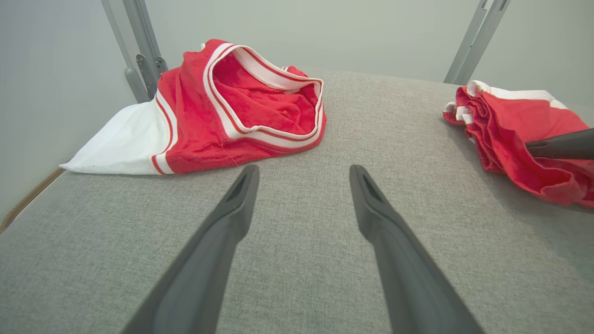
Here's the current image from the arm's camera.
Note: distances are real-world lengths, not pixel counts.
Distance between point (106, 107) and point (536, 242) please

88.2 cm

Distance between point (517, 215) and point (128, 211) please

33.6 cm

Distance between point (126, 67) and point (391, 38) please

80.1 cm

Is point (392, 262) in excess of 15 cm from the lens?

no

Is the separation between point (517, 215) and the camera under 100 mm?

no

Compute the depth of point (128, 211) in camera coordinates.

18.9 cm

